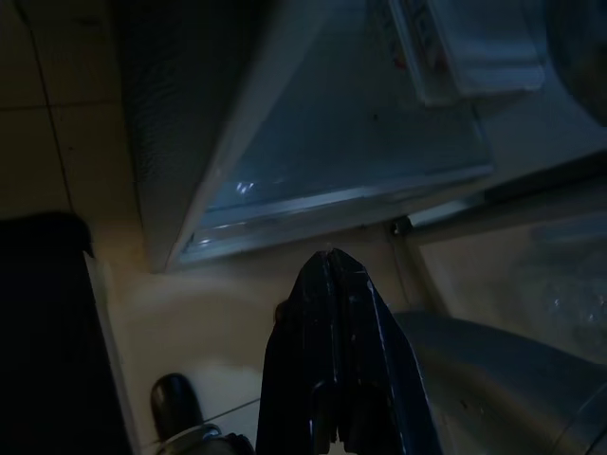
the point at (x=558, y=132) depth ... 42.3 cm
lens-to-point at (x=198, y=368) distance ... 63.8 cm
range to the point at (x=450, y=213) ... 65.5 cm
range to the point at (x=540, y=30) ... 40.7 cm
